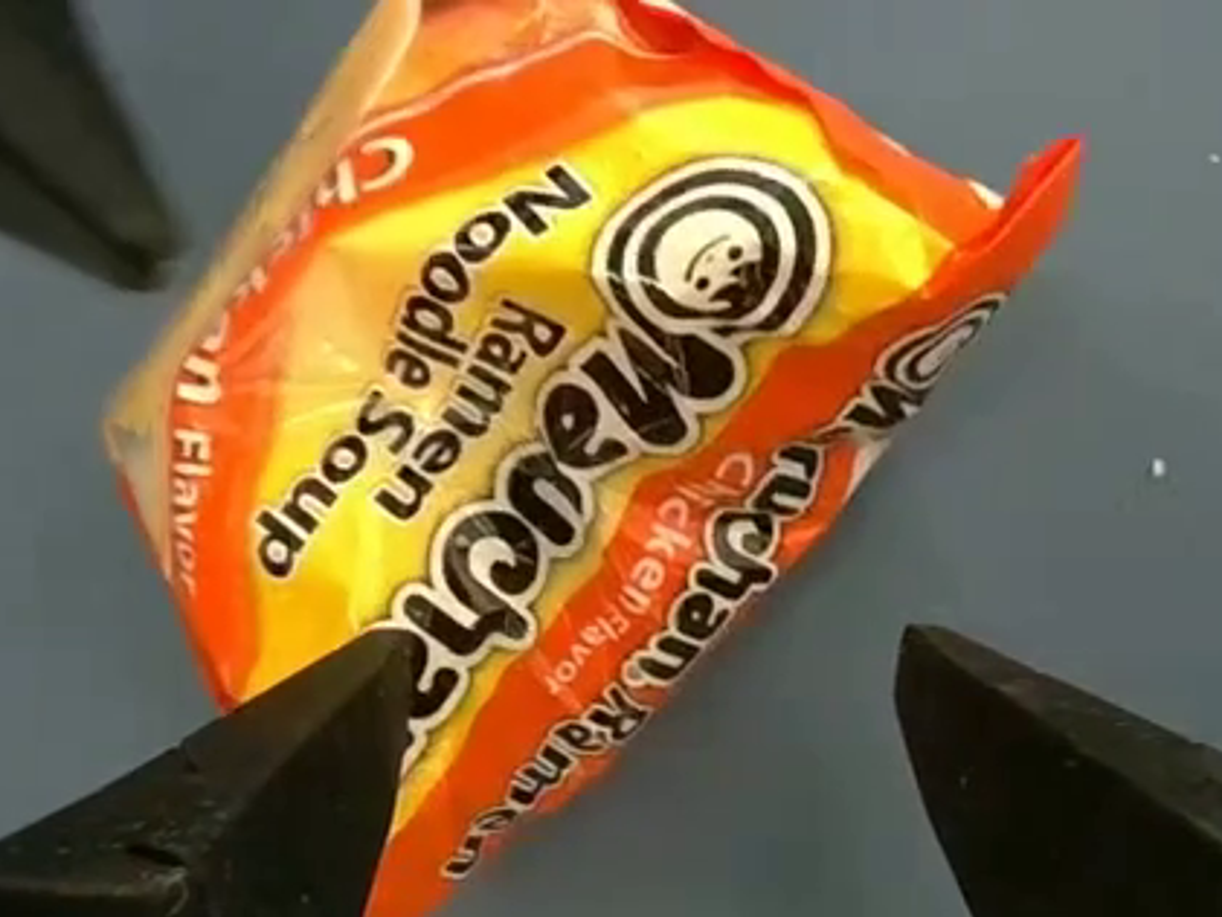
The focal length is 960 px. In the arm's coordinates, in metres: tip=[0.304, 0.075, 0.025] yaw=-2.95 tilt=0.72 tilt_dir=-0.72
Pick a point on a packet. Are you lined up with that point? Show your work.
Packet: pixel (596, 294)
Going straight down, the gripper lands at: (705, 682)
Gap right in the picture: about -0.003 m
Gap up in the picture: about 0.042 m
Picture right, in the arm's axes = (cos(yaw), sin(yaw)) = (cos(-2.95), sin(-2.95)) = (-0.982, -0.190)
Picture up, in the arm's axes = (-sin(yaw), cos(yaw)) = (0.190, -0.982)
Move = gap right * picture right + gap up * picture up = -0.003 * (-0.982, -0.190) + 0.042 * (0.190, -0.982) = (0.011, -0.041) m
Target = tip + move = (0.304, 0.075) + (0.011, -0.041) = (0.315, 0.034) m
Distance to move = sqrt(0.011^2 + (-0.041)^2) = 0.042 m
Lined up (within 0.02 m)? 0.042 >= 0.02, so no
